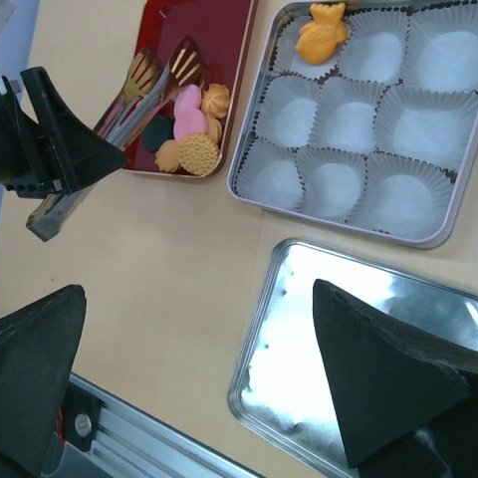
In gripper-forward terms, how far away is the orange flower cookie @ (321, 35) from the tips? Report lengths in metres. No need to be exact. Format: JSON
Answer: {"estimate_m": 0.28}
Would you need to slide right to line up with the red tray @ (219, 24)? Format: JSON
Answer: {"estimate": true}
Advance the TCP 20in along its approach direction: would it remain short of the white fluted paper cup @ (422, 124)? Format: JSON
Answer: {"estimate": false}
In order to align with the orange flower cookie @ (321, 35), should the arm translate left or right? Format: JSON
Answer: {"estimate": "right"}
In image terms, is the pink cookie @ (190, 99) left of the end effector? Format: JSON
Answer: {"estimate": true}
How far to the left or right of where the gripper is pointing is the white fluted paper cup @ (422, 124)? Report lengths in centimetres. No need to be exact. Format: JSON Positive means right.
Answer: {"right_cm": 18}
